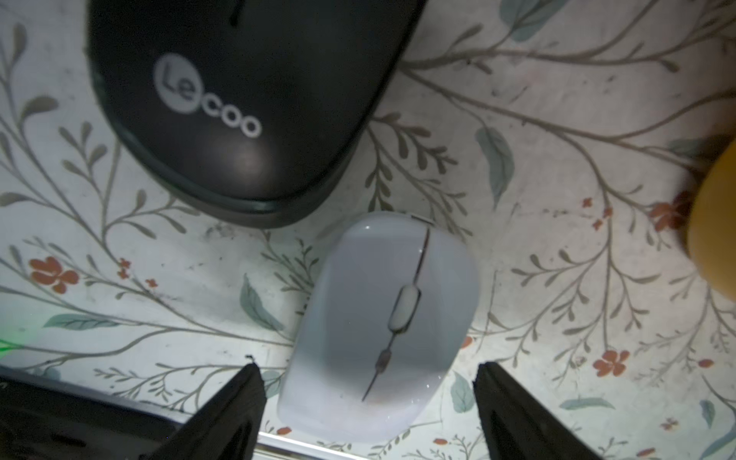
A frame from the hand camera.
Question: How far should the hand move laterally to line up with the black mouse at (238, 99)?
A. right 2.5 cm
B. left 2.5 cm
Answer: B

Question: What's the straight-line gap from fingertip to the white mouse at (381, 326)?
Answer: 2.8 cm

